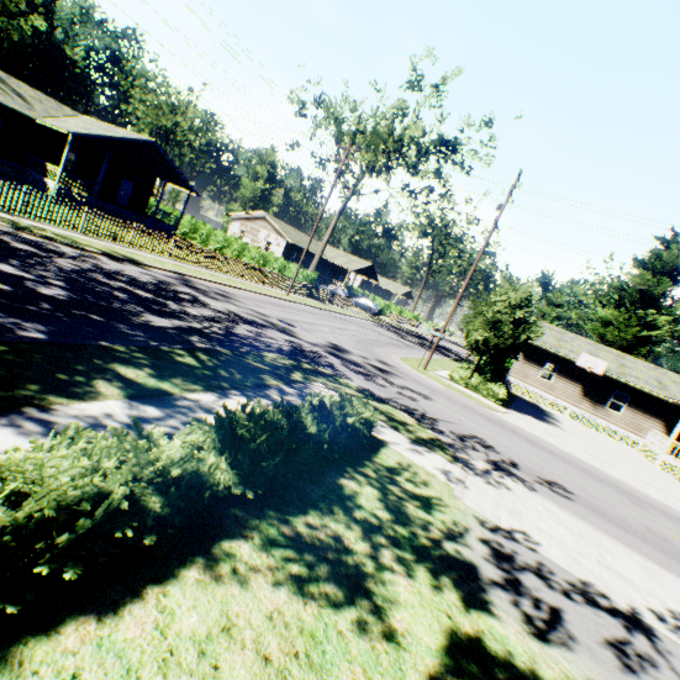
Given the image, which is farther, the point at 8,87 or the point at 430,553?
the point at 8,87

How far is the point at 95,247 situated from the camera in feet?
51.8

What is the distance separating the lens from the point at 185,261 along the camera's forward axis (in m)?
24.7

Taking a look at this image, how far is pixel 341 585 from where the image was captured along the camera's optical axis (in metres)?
4.46

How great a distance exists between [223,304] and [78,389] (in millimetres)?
11390

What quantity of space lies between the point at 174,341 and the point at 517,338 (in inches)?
750

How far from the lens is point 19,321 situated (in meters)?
6.93

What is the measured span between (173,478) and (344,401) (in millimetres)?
4563

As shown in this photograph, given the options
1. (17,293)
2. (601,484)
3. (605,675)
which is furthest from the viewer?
(601,484)

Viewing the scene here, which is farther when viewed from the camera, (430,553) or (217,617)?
(430,553)

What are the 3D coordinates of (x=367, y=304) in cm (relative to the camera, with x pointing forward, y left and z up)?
(5263, -347, 482)

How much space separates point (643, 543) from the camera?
10.6 m

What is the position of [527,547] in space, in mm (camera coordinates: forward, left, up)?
(7476, -3388, -3762)

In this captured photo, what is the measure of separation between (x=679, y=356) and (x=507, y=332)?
7189cm

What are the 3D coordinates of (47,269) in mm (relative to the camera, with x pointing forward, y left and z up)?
(10474, 8132, 1960)

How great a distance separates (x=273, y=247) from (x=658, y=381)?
41459mm

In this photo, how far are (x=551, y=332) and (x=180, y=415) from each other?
120 feet

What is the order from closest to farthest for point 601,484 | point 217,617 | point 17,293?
point 217,617
point 17,293
point 601,484

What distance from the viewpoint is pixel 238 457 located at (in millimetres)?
4695

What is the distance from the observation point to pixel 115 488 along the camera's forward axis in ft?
11.3

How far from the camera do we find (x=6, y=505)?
9.26ft

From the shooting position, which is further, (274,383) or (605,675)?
(274,383)

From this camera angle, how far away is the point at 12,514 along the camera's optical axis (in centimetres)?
268
